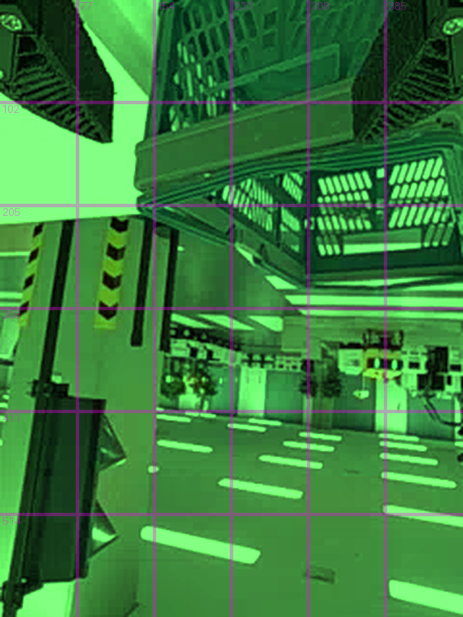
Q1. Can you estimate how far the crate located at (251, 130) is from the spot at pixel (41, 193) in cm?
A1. 58

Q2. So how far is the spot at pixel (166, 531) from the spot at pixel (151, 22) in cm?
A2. 469

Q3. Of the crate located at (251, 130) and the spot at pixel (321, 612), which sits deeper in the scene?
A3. spot at pixel (321, 612)

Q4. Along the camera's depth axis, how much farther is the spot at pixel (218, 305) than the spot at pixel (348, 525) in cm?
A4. 120

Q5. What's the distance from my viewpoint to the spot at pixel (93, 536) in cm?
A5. 188

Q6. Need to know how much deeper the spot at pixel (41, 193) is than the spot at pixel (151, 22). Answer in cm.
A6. 36

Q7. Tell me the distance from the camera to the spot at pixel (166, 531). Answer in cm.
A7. 427

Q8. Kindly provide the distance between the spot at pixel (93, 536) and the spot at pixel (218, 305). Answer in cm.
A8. 449

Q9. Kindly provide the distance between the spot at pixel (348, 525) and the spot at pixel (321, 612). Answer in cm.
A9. 208

